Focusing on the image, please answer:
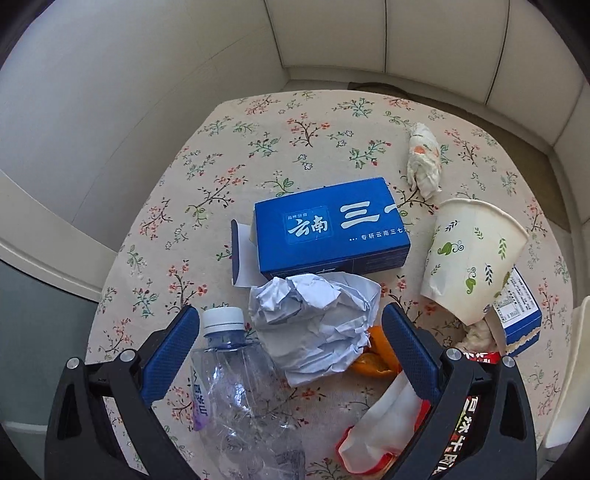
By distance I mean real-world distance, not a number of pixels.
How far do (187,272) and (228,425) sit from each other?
14.7 centimetres

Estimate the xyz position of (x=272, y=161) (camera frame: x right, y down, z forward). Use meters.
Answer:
(-0.020, -0.090, 0.235)

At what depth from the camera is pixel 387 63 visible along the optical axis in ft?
1.79

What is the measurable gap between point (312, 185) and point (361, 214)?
0.07 meters

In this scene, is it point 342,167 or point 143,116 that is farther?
point 143,116

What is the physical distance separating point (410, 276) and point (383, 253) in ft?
0.15

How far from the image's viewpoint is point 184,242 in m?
0.22

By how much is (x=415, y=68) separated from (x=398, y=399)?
0.88 m

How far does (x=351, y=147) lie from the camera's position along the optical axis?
0.22 metres

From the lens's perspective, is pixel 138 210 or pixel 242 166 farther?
pixel 138 210

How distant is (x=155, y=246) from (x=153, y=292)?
5.5 cm

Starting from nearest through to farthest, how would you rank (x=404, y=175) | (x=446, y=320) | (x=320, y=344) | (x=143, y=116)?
1. (x=320, y=344)
2. (x=446, y=320)
3. (x=404, y=175)
4. (x=143, y=116)

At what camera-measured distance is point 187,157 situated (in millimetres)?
281

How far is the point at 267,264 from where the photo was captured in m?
0.15

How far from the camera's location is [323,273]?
0.16m

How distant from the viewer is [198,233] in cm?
22.3

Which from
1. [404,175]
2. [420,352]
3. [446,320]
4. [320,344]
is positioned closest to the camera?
[420,352]

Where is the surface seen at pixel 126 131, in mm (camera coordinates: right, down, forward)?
(-306, -210, 301)

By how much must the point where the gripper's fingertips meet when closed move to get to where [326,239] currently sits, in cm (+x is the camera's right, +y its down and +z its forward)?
(2.3, -4.0, 2.2)

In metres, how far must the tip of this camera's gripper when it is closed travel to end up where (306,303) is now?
0.03

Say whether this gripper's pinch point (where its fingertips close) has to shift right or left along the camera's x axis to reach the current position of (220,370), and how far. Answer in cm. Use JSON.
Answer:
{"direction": "left", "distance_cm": 4.8}

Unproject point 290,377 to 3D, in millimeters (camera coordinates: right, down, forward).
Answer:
(0, 84, 126)

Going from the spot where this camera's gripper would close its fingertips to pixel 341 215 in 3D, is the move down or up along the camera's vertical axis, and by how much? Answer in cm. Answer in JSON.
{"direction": "up", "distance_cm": 5.7}

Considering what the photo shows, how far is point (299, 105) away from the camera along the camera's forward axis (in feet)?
0.86

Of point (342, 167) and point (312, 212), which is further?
point (342, 167)

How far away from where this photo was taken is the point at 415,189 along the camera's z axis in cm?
19.2

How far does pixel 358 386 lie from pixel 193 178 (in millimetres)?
282
